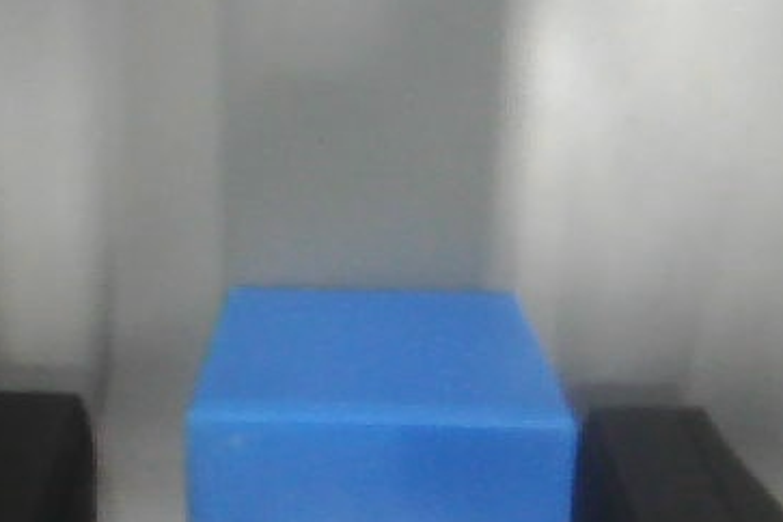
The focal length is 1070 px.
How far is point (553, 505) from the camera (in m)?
0.10
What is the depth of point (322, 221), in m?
0.12
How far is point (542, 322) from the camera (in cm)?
12.5
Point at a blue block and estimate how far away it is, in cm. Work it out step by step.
Location: (382, 436)
Edges: (191, 515), (569, 520)
Apparent span = √((569 − 191)² + (520 − 515)²) = 378 px
Physical span ≈ 3.4 cm
Distance = focal length × physical span / apparent span = 1070 × 3.4 / 378 = 9.6 cm
